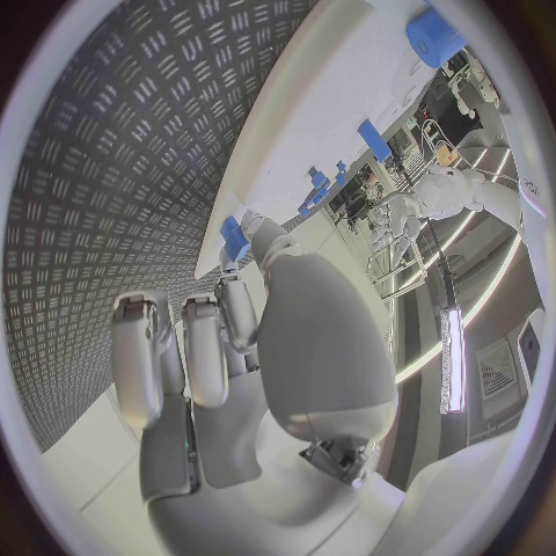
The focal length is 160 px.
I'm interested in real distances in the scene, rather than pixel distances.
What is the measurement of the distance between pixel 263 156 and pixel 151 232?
0.07 meters

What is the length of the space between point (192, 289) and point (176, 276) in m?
0.07

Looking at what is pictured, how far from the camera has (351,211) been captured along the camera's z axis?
1.74 meters

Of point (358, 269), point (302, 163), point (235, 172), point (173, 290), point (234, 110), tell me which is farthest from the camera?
point (358, 269)

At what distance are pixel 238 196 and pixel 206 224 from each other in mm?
40

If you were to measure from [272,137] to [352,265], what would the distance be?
1475 mm

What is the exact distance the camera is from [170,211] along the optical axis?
73 millimetres

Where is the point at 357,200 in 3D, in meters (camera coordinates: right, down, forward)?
(1.033, -0.752, 1.657)

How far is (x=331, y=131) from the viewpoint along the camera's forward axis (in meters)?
0.09

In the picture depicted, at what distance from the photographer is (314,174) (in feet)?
0.41

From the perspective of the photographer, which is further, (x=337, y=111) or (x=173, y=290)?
(x=173, y=290)

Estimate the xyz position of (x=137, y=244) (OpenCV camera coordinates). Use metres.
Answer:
(-0.076, -0.015, 0.068)

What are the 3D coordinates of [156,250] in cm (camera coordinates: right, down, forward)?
(-7.6, -1.4, 8.5)

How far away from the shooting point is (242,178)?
0.263 ft

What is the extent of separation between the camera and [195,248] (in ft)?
0.41

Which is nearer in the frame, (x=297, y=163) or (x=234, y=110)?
(x=234, y=110)

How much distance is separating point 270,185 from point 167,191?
62 millimetres

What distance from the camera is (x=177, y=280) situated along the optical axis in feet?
0.47

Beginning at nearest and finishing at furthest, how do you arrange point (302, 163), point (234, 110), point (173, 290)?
point (234, 110)
point (302, 163)
point (173, 290)

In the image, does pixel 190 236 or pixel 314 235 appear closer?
pixel 190 236

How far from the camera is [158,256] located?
0.09 m

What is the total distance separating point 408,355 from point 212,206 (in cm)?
313.3

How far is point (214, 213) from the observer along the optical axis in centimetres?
10.4
